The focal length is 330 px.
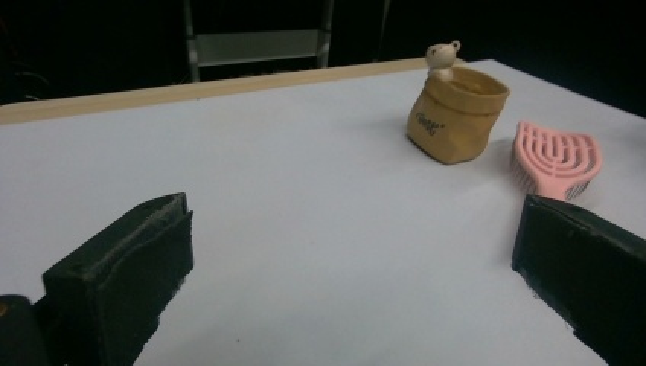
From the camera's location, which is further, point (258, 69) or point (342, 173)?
point (258, 69)

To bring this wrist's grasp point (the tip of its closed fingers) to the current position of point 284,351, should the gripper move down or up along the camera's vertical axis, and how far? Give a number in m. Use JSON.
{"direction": "down", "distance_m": 0.083}

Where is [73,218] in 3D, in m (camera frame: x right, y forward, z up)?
(-0.173, 0.228, -0.025)

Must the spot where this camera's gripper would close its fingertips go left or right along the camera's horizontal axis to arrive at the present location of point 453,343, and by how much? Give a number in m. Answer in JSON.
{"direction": "right", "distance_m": 0.066}

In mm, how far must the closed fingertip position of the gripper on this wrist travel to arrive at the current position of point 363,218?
154

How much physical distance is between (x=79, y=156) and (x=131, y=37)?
120.4cm

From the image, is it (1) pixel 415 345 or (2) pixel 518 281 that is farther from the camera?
(2) pixel 518 281

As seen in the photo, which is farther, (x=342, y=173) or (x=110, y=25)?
(x=110, y=25)

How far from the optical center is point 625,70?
63.7 centimetres

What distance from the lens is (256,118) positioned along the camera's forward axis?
0.370 meters

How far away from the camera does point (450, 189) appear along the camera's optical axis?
308 mm

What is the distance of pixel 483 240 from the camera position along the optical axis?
0.261m

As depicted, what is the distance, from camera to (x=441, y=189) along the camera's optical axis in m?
0.306

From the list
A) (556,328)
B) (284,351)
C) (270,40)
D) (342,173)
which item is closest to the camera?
(284,351)

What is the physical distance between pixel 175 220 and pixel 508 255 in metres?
0.252

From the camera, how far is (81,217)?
231 millimetres

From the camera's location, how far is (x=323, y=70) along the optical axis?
1.893 ft

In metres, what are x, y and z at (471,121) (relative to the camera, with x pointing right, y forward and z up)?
(0.138, 0.305, 0.057)

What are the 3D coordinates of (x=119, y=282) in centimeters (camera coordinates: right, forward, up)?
(-3.7, 6.0, -1.8)

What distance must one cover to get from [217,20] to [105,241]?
177.1cm

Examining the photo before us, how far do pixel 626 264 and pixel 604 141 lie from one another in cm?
49.1

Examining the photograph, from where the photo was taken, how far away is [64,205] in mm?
237

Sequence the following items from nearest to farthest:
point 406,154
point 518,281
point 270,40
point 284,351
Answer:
1. point 284,351
2. point 518,281
3. point 406,154
4. point 270,40

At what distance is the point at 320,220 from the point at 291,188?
0.143 feet

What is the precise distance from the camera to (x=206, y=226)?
238 millimetres

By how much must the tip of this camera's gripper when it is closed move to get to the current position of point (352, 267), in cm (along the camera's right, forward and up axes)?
(1.1, 11.2, -5.0)

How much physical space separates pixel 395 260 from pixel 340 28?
1974 millimetres
